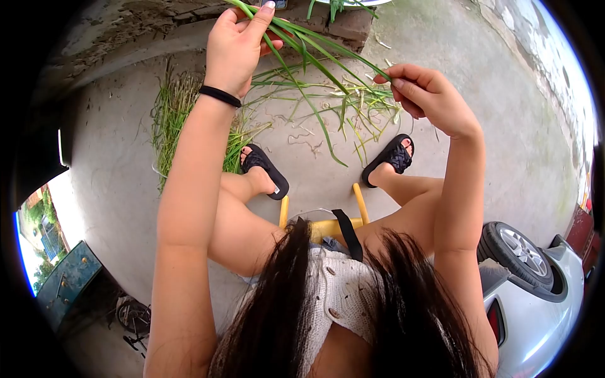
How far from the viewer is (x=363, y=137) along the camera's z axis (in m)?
0.686

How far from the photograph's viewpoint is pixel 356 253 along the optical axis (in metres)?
0.405

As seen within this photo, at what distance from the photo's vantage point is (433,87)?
0.161 m

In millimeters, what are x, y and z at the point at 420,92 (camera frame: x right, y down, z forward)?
(123, -108, 173)

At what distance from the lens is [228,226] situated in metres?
0.303

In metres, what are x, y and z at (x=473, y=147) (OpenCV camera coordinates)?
(0.193, -0.049, 0.165)

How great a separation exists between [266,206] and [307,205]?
173 mm

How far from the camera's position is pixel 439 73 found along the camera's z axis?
15.4 centimetres

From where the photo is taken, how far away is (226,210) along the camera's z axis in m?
0.310

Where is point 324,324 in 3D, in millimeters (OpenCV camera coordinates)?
(15, 155, 180)

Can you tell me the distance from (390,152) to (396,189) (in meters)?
0.221

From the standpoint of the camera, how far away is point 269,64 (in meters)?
0.597

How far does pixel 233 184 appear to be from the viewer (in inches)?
15.08

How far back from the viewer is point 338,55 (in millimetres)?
561

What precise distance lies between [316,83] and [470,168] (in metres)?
0.587
